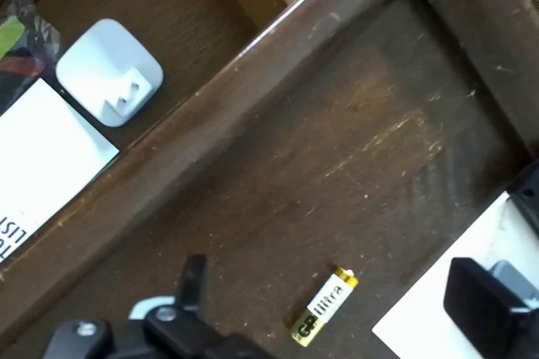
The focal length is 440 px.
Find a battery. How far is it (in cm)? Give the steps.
Location: (336, 290)
Opposite edges: (295, 341), (351, 271)
Span in the image = √((351 − 295)² + (341 − 271)²) = 90 px
Physical span ≈ 5.3 cm
Depth = focal length × physical span / span in the image = 440 × 5.3 / 90 = 25.9 cm
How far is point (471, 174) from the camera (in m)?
0.270
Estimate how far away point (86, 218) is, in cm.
20.7
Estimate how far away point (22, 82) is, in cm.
30.1
